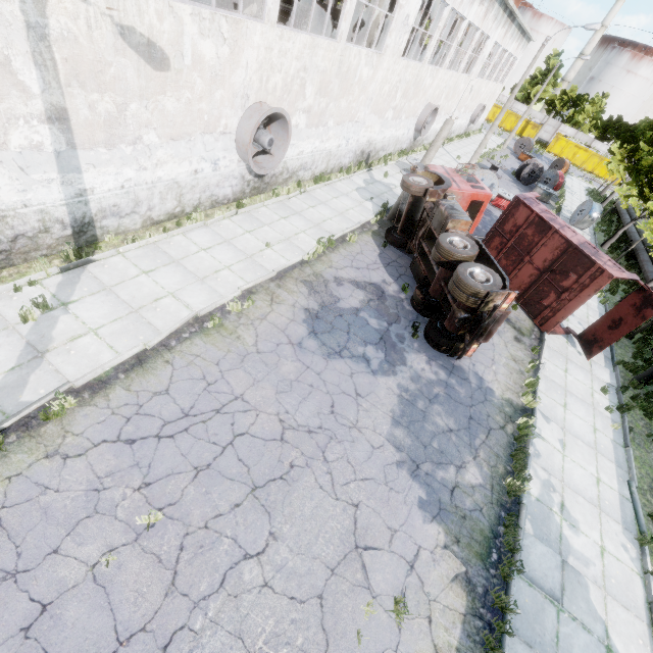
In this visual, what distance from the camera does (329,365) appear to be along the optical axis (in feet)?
28.5

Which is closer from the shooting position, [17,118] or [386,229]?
[17,118]

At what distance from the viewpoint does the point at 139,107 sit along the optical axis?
7.88 metres

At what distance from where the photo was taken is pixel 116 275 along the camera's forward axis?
8484 mm

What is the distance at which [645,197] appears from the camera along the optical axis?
20.7 m

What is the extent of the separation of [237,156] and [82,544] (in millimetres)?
11292

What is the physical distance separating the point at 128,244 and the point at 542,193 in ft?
107

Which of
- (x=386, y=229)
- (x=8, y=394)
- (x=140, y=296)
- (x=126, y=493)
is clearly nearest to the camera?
(x=126, y=493)

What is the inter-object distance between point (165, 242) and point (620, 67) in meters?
102

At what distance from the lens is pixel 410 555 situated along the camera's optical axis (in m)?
6.20

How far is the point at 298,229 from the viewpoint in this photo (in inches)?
507

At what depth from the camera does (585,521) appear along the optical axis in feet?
26.0

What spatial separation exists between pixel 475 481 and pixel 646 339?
556 inches

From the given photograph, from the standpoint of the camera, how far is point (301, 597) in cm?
528

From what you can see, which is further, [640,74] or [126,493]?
[640,74]

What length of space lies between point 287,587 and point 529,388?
927cm

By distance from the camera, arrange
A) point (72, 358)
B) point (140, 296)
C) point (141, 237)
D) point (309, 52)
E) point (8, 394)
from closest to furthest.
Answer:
1. point (8, 394)
2. point (72, 358)
3. point (140, 296)
4. point (141, 237)
5. point (309, 52)

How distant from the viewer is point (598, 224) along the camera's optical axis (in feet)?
96.3

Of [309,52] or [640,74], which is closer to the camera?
[309,52]

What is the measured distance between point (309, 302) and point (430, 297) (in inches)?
173

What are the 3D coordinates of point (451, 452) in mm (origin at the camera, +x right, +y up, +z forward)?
(3086, -3112, 8062)

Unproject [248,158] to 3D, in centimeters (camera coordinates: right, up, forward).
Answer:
(-261, 561, 1091)

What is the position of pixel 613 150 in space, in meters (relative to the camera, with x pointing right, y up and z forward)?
(25.03, 15.34, 28.45)
